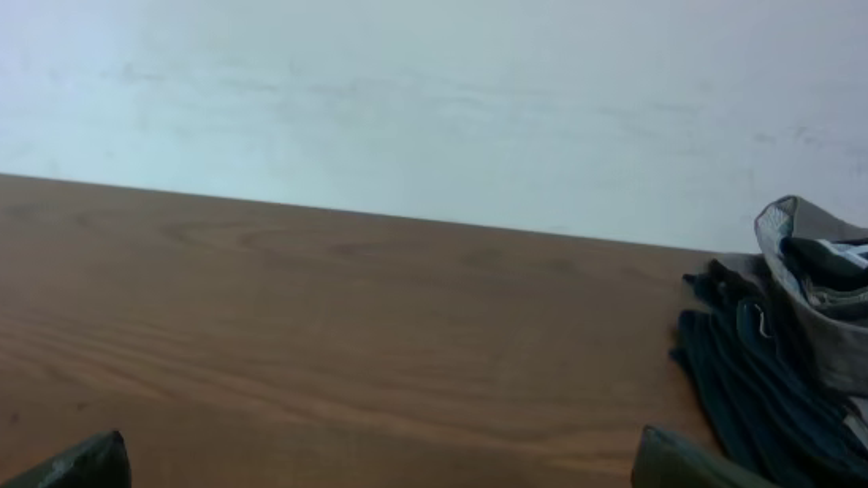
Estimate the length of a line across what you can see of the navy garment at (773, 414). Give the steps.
Actual span ≈ 6.3 cm
Endpoints: (724, 446), (815, 388)
Apparent span = √((815 - 724)² + (446 - 388)²) = 108 px
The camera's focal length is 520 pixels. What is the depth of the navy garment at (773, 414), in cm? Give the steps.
Depth = focal length × actual span / apparent span = 520 × 6.3 / 108 = 30.3 cm
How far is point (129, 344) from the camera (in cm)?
38.8
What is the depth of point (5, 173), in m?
0.690
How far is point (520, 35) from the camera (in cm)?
50.8
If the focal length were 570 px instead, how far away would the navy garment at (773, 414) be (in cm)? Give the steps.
Depth = focal length × actual span / apparent span = 570 × 6.3 / 108 = 33.2 cm
